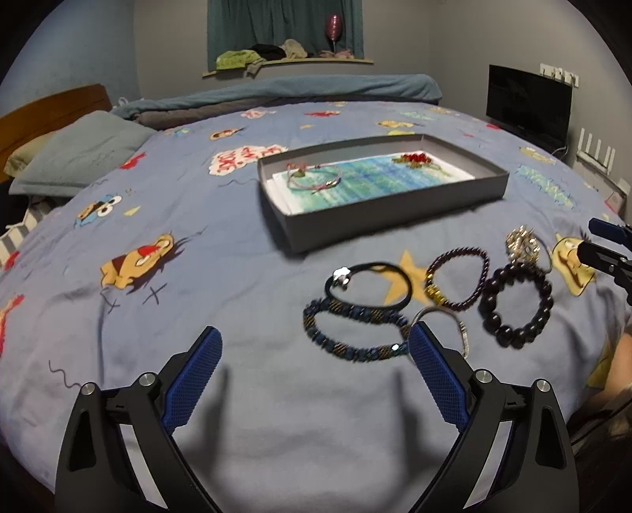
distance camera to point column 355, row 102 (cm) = 100.8
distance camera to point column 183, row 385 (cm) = 6.7
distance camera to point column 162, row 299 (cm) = 15.8
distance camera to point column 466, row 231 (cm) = 20.4
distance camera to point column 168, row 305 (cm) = 15.5
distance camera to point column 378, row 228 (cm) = 20.7
